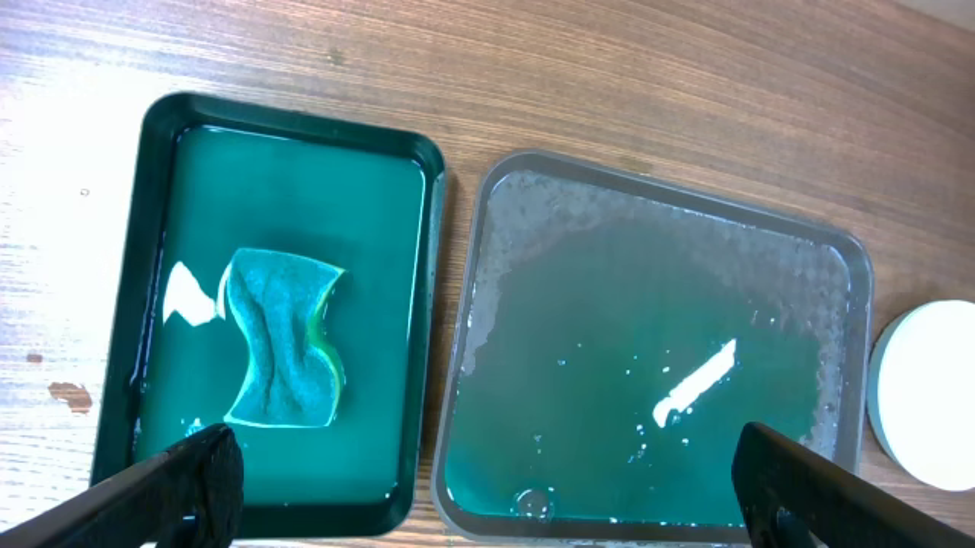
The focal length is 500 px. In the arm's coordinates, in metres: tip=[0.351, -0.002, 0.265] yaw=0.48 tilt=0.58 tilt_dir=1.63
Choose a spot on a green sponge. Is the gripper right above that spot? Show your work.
Green sponge: at (279, 282)
Spot straight below the gripper: (388, 346)
Error right in the image ≈ -0.072 m
Error up in the image ≈ 0.044 m
Image right, in the arm's axes = (cos(yaw), sin(yaw)) = (cos(0.48), sin(0.48)) = (0.887, 0.462)
Image up, in the arm's axes = (-sin(yaw), cos(yaw)) = (-0.462, 0.887)
Move = error right · image right + error up · image up = -0.072 · (0.887, 0.462) + 0.044 · (-0.462, 0.887) = (-0.084, 0.006) m
Target = tip + move = (0.351, -0.002) + (-0.084, 0.006) = (0.267, 0.004) m
Distance to move = √((-0.084)² + 0.006²) = 0.084 m
Lined up (within 0.02 m)? 0.084 ≥ 0.02, so no
